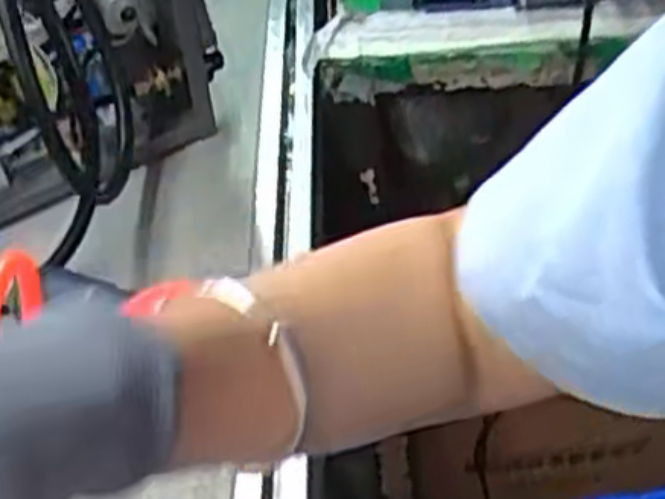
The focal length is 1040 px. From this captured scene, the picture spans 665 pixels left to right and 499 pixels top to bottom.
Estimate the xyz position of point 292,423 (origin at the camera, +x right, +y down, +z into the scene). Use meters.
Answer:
(-0.012, 0.053, 0.316)

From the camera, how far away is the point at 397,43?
795 mm

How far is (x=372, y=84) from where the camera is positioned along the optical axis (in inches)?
31.26

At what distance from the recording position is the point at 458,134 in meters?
1.131

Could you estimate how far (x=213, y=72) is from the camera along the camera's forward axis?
78.3cm

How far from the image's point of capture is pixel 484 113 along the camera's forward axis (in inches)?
43.35

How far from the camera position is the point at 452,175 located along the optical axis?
1.184 meters

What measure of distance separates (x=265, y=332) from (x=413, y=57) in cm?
51.7

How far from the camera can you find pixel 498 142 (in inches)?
44.83

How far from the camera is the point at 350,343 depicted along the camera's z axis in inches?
13.51

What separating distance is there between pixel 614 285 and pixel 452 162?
0.884 m

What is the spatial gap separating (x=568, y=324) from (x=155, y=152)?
0.496 meters

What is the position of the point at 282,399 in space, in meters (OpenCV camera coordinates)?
(-0.015, 0.045, 0.311)

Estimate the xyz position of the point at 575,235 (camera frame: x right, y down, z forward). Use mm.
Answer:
(70, -4, 300)

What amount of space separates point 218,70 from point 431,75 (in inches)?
6.42

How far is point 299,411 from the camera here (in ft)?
1.038
